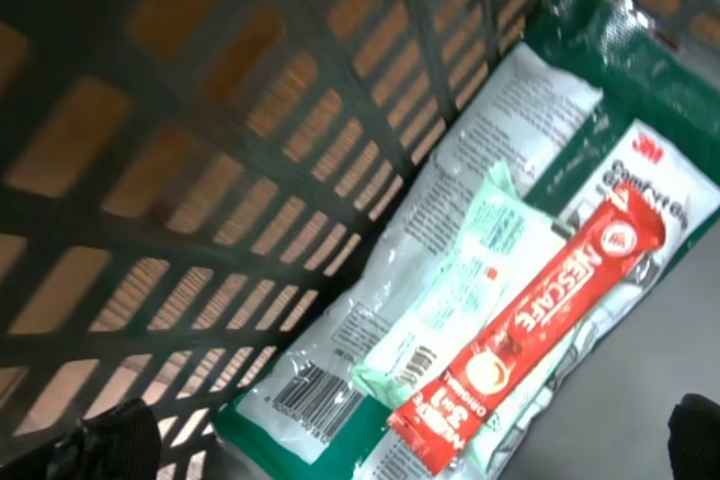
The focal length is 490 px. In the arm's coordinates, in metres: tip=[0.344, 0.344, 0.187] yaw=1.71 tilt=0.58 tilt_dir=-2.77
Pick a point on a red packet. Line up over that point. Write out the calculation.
Red packet: at (441, 415)
Where the gripper would land: (453, 356)
Offset right in the image ~ -0.005 m
Offset up in the image ~ -0.026 m
Image right, in the arm's axes = (cos(yaw), sin(yaw)) = (cos(1.71), sin(1.71)) = (-0.139, 0.990)
Image up, in the arm's axes = (-sin(yaw), cos(yaw)) = (-0.990, -0.139)
Move = offset right * image right + offset up * image up = -0.005 * (-0.139, 0.990) + (-0.026) * (-0.990, -0.139) = (0.026, -0.001) m
Target = tip + move = (0.344, 0.344) + (0.026, -0.001) = (0.370, 0.343) m
Length of the move = sqrt(0.026**2 + (-0.001)**2) = 0.026 m
Lined up before the move (within 0.02 m)? 0.026 >= 0.02, so no
